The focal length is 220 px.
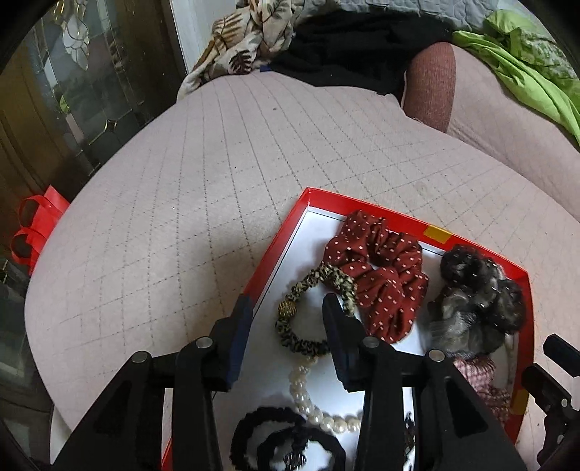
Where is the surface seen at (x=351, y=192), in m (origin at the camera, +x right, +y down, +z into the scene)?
(0.067, -0.053, 0.227)

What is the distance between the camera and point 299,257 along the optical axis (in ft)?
0.587

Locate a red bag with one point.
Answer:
(33, 225)

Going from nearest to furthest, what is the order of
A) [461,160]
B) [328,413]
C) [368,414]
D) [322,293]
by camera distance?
[368,414]
[328,413]
[322,293]
[461,160]

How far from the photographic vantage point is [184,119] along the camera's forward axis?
36.9 cm

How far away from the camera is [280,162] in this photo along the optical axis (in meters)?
0.260

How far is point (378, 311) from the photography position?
12.7cm

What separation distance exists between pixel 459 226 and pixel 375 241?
0.144m

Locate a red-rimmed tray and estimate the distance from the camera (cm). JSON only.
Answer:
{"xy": [363, 203], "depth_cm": 17.9}

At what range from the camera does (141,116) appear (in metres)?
0.618

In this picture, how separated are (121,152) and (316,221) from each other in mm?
443

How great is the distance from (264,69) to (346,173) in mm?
463

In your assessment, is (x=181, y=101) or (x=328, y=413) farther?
(x=181, y=101)

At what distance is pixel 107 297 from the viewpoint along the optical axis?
0.169 metres

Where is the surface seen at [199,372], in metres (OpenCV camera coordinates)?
(-0.030, 0.044, 0.062)

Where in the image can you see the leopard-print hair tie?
(312, 312)

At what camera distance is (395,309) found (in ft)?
0.413

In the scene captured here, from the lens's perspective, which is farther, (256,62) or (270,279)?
(256,62)

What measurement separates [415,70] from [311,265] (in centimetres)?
48.6

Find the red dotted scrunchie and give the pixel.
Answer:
(377, 268)

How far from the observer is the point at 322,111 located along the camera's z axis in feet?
1.077
